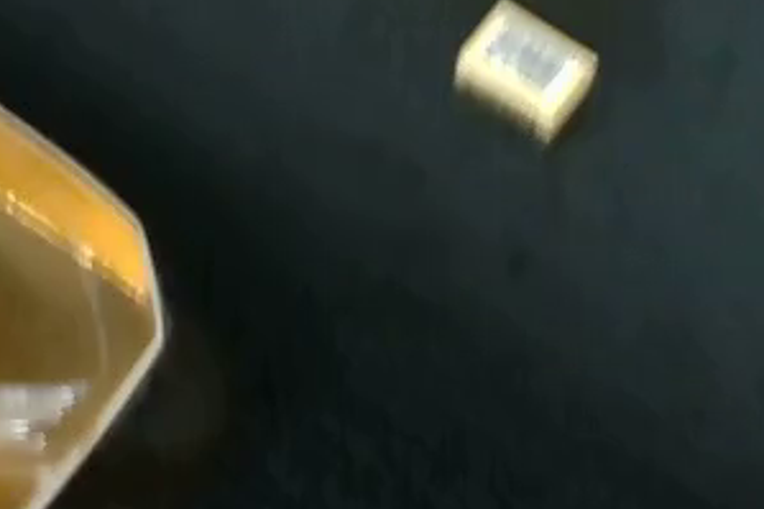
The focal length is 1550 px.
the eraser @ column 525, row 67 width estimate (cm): 3.7
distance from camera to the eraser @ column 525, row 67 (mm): 442
